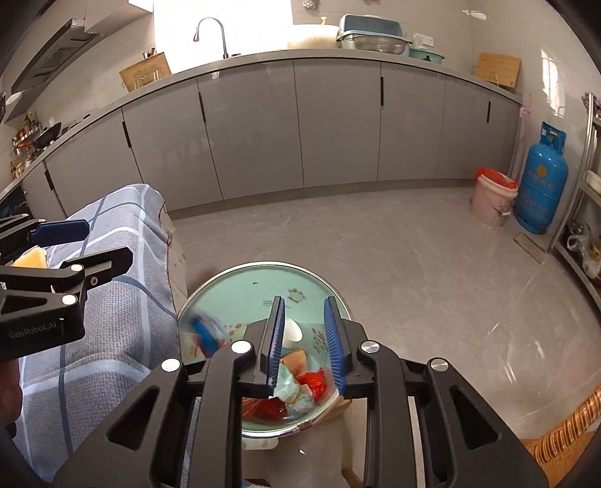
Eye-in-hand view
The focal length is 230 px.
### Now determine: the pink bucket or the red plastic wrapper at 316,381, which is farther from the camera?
The pink bucket.

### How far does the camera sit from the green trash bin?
32.7 cm.

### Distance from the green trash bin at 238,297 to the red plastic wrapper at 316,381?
19.7 cm.

